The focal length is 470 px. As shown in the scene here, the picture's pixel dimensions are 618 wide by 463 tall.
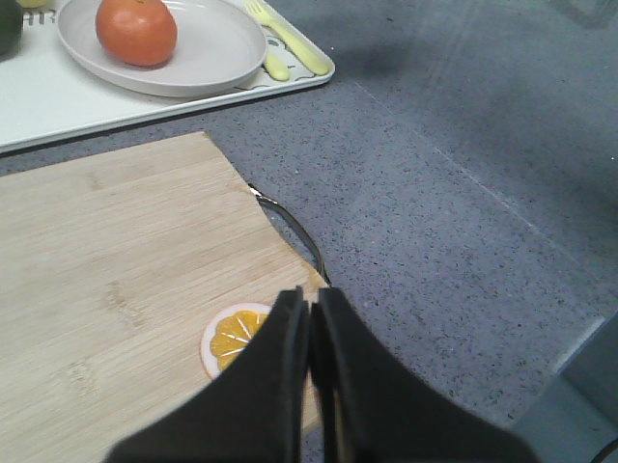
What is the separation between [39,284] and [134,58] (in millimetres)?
239

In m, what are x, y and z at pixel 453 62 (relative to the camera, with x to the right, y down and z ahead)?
(0.190, -0.196, 0.630)

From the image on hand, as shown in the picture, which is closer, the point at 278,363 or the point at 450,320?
the point at 278,363

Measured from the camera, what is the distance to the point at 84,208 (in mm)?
316

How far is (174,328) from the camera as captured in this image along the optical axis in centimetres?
27.2

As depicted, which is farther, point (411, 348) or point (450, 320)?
point (450, 320)

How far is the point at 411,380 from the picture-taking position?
0.254 ft

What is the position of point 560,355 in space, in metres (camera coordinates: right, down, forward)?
(0.177, 0.103, 0.337)

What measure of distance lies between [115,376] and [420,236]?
24.7 cm

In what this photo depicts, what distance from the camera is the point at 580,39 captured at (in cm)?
79.8

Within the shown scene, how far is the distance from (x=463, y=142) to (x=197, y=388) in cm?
37.2

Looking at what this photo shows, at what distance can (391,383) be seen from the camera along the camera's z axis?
76 millimetres

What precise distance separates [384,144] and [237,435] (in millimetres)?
427

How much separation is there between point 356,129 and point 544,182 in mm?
196

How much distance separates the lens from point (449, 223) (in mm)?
407

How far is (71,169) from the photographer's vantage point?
336mm

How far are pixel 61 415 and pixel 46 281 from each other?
3.16 inches

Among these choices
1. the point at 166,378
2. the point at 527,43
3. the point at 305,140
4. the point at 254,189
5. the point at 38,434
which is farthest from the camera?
the point at 527,43

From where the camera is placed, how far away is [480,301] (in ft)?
1.163

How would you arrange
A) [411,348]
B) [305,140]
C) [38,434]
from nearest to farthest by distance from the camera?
[38,434], [411,348], [305,140]

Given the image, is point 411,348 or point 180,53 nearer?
point 411,348

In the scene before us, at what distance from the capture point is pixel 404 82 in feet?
1.849

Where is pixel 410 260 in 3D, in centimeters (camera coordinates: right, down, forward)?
(7.9, 4.0, 36.8)
